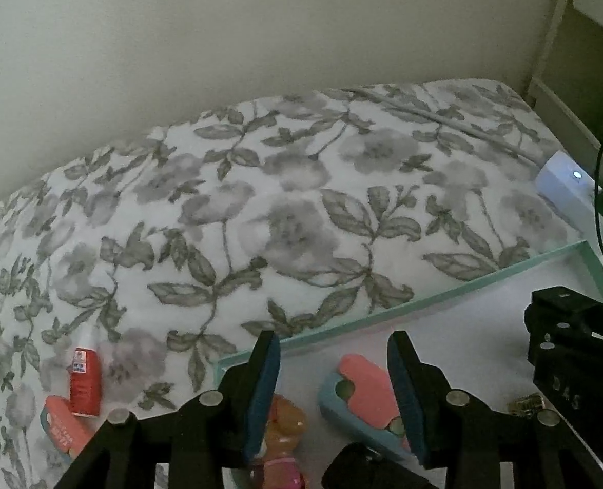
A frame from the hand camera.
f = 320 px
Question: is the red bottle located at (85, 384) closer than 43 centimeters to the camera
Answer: yes

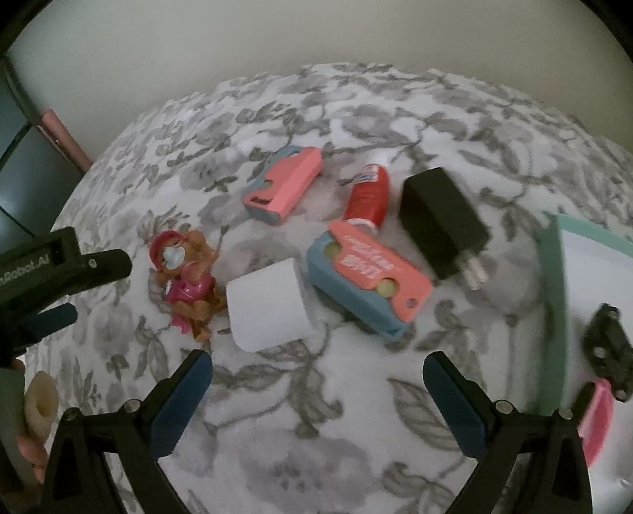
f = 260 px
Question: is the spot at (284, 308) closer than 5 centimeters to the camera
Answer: no

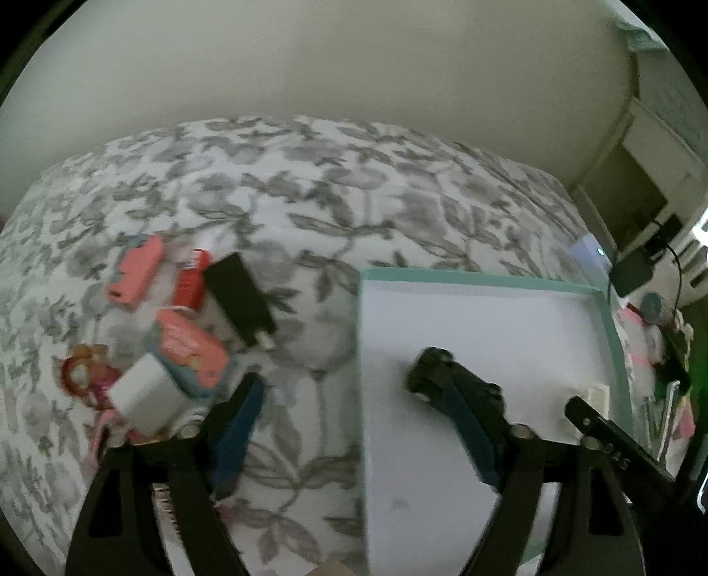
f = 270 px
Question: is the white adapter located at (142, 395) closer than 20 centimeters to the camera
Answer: yes

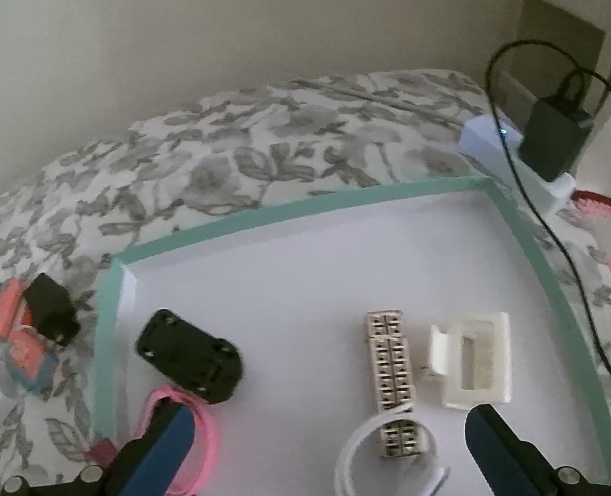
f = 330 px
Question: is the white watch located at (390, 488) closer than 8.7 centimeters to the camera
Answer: no

